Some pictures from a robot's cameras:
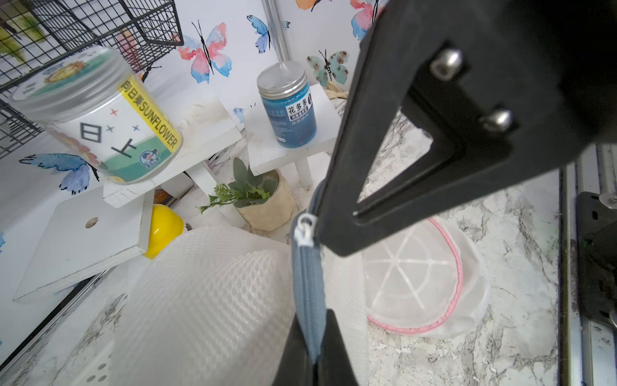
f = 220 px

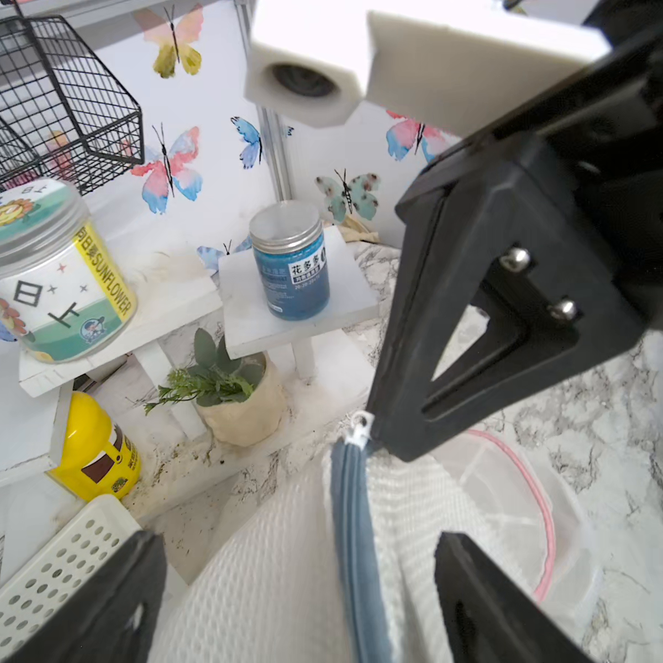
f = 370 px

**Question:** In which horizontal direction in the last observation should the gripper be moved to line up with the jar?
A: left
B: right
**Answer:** A

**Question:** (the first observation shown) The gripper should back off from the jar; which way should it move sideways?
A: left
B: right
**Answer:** B

